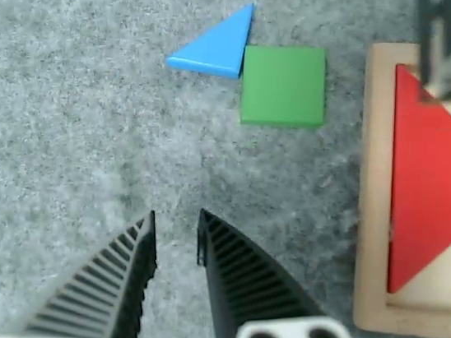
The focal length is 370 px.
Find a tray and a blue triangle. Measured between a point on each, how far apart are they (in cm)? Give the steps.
Tray: pixel (371, 184), depth ≈ 13.7 cm
Blue triangle: pixel (215, 46), depth ≈ 14.6 cm
Gap across the image ≈ 7.8 cm
Depth gap = 14.6 - 13.7 = 0.9 cm
Straight-line distance = sqrt(gap across the image^2 + depth gap^2) = sqrt(7.8^2 + 0.9^2) = 7.9 cm
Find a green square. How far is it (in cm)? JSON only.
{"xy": [282, 85], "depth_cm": 14.2}
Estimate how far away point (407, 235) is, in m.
0.134
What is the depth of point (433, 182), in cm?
13.5
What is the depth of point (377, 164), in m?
0.138
